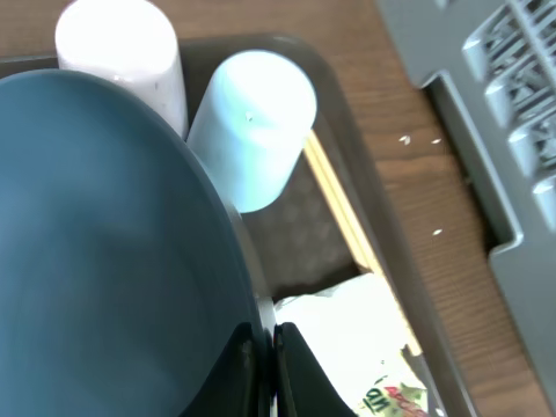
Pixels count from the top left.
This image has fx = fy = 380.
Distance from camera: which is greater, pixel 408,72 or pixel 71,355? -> Pixel 408,72
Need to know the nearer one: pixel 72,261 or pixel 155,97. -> Pixel 72,261
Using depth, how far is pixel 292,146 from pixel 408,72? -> Approx. 20.1 centimeters
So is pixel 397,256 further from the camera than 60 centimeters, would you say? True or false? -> False
